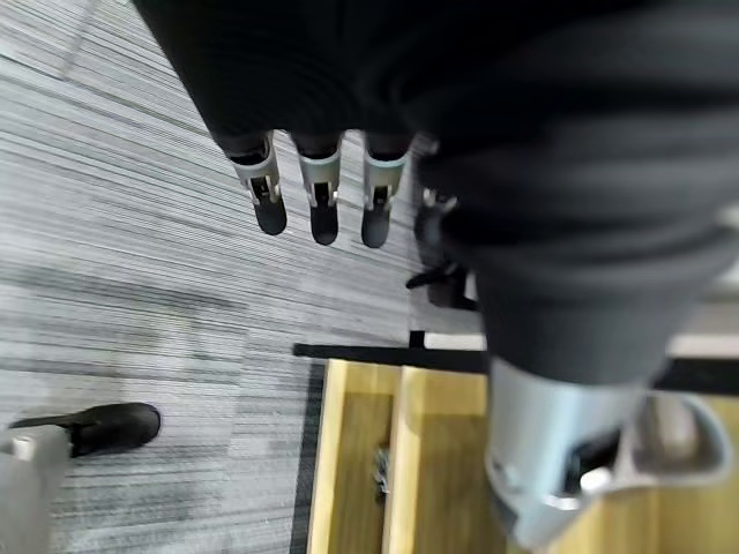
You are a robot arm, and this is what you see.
nearer to lens (pixel (321, 284) / pixel (106, 203)) - pixel (106, 203)
farther of pixel (388, 402) and pixel (633, 38) - pixel (388, 402)
measured distance pixel (237, 283) to pixel (106, 203) - 22 cm
pixel (133, 157) camera distance - 56 cm
